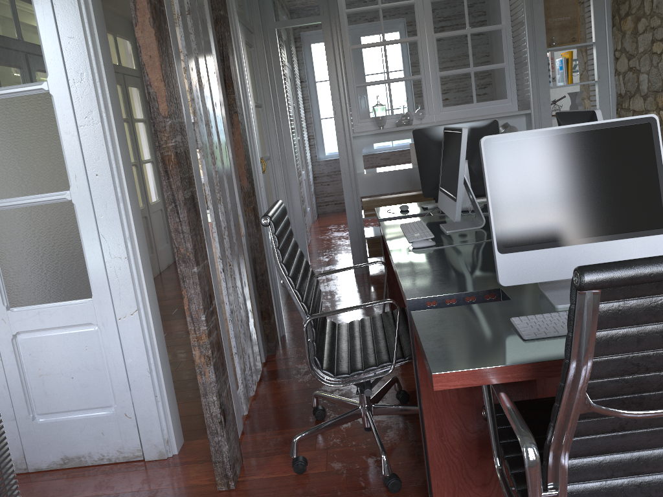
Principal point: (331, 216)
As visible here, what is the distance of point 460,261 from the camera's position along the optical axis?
2171 mm

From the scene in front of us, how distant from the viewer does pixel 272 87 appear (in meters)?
4.74

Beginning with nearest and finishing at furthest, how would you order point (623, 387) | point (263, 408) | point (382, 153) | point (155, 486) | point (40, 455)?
point (623, 387), point (155, 486), point (40, 455), point (263, 408), point (382, 153)

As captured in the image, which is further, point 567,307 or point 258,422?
point 258,422

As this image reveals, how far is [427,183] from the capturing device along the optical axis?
336cm

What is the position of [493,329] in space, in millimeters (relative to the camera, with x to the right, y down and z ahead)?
(416, 290, 1477)

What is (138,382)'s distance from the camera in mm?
2390

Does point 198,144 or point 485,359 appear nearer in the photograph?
point 485,359

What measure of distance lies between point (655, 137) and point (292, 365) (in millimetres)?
2269

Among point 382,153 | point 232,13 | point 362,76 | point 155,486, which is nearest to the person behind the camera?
point 155,486

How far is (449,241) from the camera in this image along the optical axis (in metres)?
2.53

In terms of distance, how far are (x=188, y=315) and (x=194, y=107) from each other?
0.93 m

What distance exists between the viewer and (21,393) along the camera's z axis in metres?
2.42

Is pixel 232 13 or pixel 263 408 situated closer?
pixel 263 408

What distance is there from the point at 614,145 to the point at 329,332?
1.33 metres

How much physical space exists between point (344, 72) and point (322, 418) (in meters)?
3.00

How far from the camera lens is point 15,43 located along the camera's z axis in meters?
2.21

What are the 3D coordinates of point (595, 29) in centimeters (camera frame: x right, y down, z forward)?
(213, -151, 462)

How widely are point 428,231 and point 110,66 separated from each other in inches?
61.1

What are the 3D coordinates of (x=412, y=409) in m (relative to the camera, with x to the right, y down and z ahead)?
(0.32, 0.78, 2.30)

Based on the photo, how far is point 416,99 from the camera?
201 inches

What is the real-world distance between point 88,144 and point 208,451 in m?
1.38

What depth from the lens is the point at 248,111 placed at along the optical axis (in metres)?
3.51
